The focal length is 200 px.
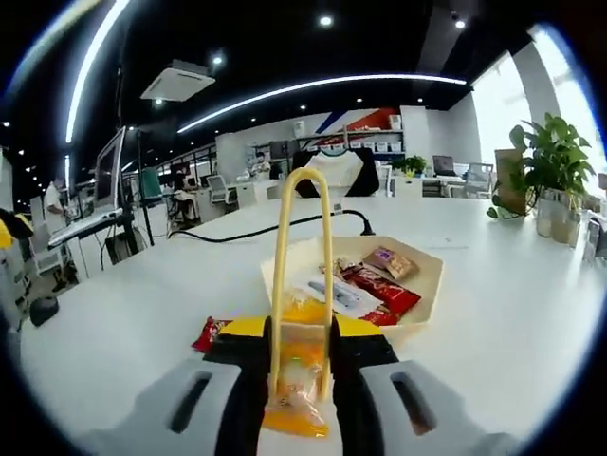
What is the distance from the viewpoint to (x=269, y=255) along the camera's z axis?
34.6 cm

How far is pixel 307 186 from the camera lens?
103.6 centimetres

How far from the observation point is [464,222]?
1.311 ft

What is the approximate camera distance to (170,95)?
2.167 m

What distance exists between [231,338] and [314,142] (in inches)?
207.99

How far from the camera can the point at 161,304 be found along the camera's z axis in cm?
20.1

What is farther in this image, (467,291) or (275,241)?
(275,241)

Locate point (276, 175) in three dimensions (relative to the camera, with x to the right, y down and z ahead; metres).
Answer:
(-0.639, -1.353, 5.131)

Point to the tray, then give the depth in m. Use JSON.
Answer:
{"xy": [429, 283], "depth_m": 0.178}

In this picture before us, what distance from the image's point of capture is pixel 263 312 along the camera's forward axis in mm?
196

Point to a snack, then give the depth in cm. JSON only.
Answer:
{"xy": [296, 375], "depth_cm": 9.5}

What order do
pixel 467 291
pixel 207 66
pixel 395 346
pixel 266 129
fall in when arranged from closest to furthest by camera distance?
pixel 395 346
pixel 467 291
pixel 207 66
pixel 266 129

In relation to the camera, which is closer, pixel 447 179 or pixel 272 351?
pixel 272 351

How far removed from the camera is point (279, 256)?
0.086 meters

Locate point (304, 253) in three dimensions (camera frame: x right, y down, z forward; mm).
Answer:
(6, 38, 285)

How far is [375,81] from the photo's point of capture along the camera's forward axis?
3.166 m

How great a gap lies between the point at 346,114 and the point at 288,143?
6.850 feet

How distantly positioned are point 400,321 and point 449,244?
0.805 ft

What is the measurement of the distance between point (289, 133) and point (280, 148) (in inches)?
68.41
